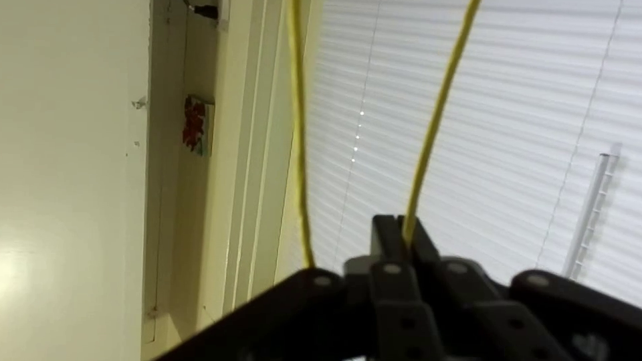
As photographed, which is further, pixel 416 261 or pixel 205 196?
pixel 205 196

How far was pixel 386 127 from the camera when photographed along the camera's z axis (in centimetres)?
80.8

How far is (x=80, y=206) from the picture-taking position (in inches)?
42.78

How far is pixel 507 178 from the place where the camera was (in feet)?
2.08

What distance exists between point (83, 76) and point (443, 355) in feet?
3.50

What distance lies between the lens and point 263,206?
43.20 inches

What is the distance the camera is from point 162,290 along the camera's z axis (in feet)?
4.78

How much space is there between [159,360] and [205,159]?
112.2 centimetres

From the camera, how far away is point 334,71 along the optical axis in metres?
0.91

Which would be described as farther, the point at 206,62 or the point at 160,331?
the point at 160,331

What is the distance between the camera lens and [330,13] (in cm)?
90.5

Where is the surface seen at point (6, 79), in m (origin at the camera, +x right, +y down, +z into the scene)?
(-0.644, -0.207, 0.990)

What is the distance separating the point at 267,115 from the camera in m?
1.03

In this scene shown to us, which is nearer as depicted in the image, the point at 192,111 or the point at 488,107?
the point at 488,107

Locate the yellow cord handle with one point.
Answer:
[299, 107]

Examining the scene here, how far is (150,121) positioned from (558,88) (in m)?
0.79

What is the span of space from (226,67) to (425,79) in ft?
1.62

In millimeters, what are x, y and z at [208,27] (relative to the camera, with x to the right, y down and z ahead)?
(-261, -354, 1135)
